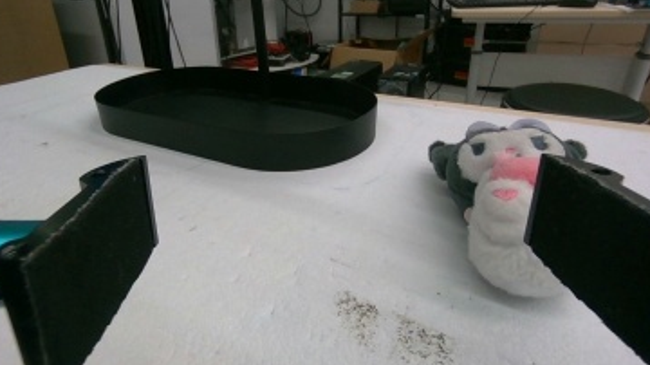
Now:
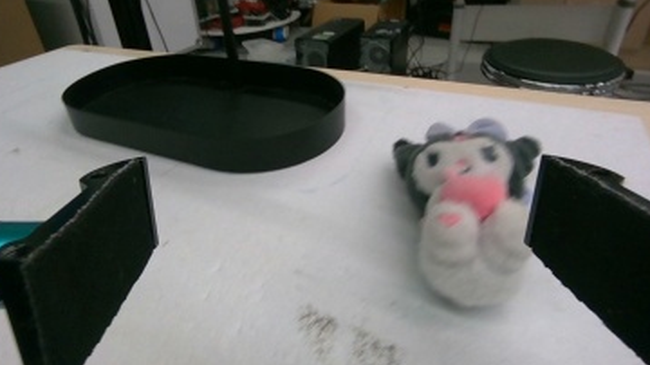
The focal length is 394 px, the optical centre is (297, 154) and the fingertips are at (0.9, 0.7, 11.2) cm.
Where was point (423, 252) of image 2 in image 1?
[473, 236]
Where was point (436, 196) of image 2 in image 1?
[485, 179]
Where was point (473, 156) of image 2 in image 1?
[524, 143]
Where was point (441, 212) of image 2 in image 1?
[495, 188]
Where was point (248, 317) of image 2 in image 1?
[281, 299]
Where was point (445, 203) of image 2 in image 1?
[498, 181]
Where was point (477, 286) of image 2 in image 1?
[536, 270]
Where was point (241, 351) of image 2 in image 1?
[274, 332]
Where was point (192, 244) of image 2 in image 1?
[221, 231]
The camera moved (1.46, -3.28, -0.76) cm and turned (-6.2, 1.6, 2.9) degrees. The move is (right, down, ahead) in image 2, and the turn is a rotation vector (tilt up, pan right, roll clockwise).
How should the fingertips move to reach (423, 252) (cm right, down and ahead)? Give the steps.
Same point in image 1: (473, 236)
Lens distortion: small
Corrected for the turn = (473, 236) rotated by (6.2, -1.6, -2.9) degrees = (460, 183)
Shift in y = 183 − 252 = -69 px
Pixels from centre = 183 − 154 = 29 px
Depth = (focal length × move down − pixels from centre × move ahead) ÷ shift = (394 × (-3.28) − 29 × (-0.76)) ÷ (-69) = (-1292.32 − (-22.04)) ÷ (-69) = -1270.28 ÷ (-69) = 18.4 cm
Right of the camera = (x − centre x) × depth ÷ focal length = (423 − 297) × 18.4 ÷ 394 = 5.9 cm
Down from the camera = (y − centre y) × depth ÷ focal length = (252 − 154) × 18.4 ÷ 394 = 4.6 cm
Offset = (right, down, depth) − fingertips = (5.9, 4.6, 18.4) − (0.9, 0.7, 11.2) = (5.0, 3.9, 7.2) cm
Would the fingertips close on that exact spot? no
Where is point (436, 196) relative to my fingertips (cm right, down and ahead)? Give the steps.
Same point in image 1: (485, 179)
Lens distortion: small
Corrected for the turn = (485, 179) rotated by (6.2, -1.6, -2.9) degrees = (472, 127)
Shift in y = 127 − 196 = -69 px
Pixels from centre = 127 − 154 = -27 px
Depth = (focal length × move down − pixels from centre × move ahead) ÷ shift = (394 × (-3.28) − (-27) × (-0.76)) ÷ (-69) = (-1292.32 − 20.52) ÷ (-69) = -1312.84 ÷ (-69) = 19.0 cm
Right of the camera = (x − centre x) × depth ÷ focal length = (436 − 297) × 19.0 ÷ 394 = 6.7 cm
Down from the camera = (y − centre y) × depth ÷ focal length = (196 − 154) × 19.0 ÷ 394 = 2.0 cm
Offset = (right, down, depth) − fingertips = (6.7, 2.0, 19.0) − (0.9, 0.7, 11.2) = (5.8, 1.3, 7.8) cm
Would the fingertips close on that exact spot? no
